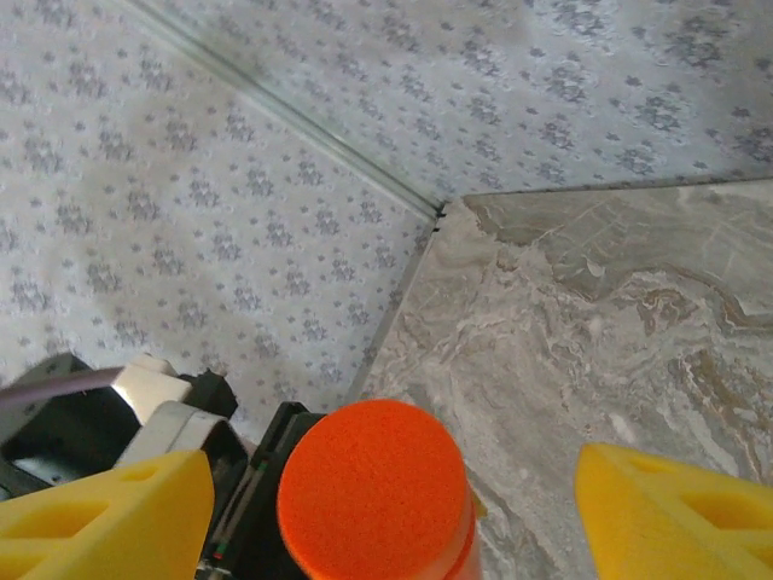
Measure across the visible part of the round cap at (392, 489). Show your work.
Actual size ≈ 4.9 cm
Opposite edges: (279, 489), (469, 489)
Size in pixels = 469 − 279 = 190 px
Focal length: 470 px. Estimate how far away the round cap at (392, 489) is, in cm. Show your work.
Depth = focal length × actual size ÷ size in pixels = 470 × 4.9 ÷ 190 = 12.1 cm
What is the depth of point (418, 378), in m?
0.694
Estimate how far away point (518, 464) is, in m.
0.498
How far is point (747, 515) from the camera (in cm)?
6.9
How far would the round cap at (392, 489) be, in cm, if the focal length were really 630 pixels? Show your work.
Depth = focal length × actual size ÷ size in pixels = 630 × 4.9 ÷ 190 = 16.2 cm
